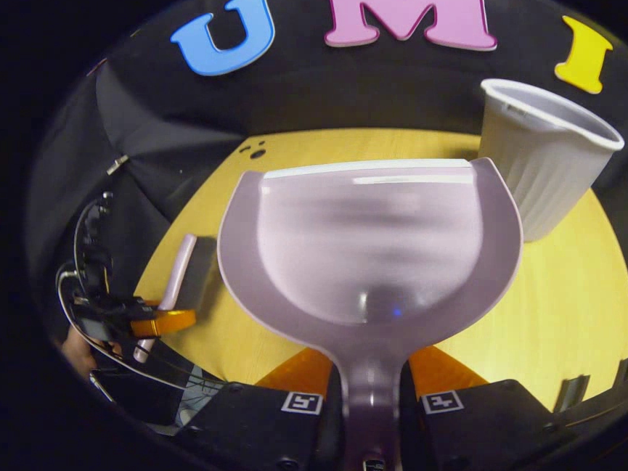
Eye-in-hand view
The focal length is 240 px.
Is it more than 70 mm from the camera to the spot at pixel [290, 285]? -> yes
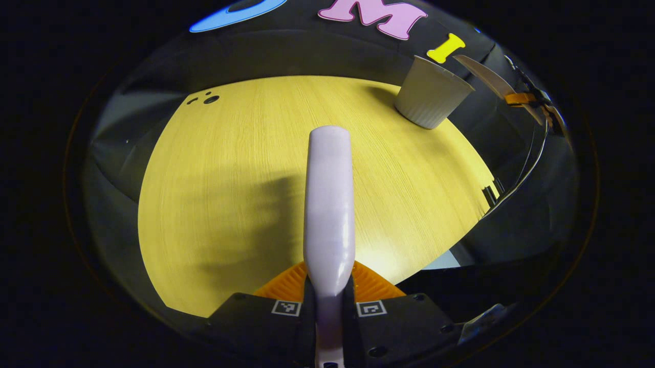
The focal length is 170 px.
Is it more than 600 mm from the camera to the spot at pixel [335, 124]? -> no
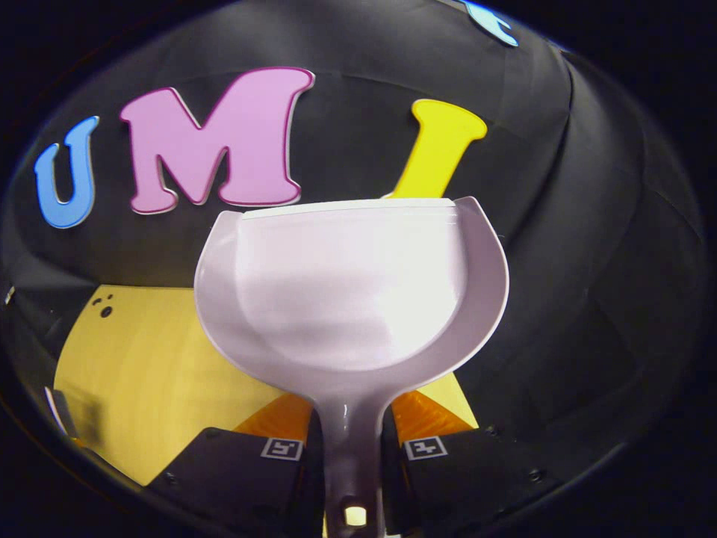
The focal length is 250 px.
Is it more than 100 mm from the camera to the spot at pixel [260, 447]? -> no
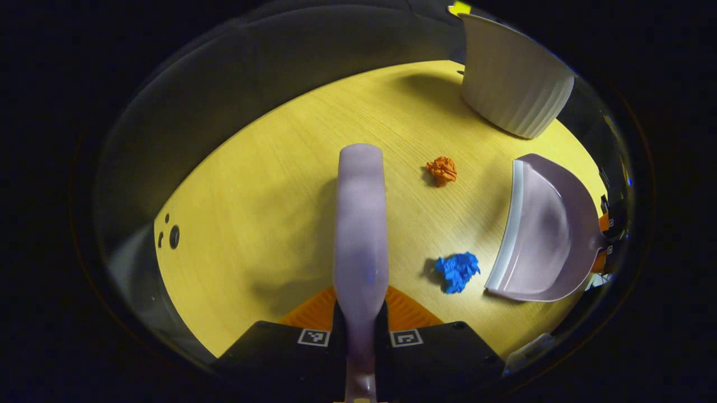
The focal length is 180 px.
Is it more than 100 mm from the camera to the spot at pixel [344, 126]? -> yes
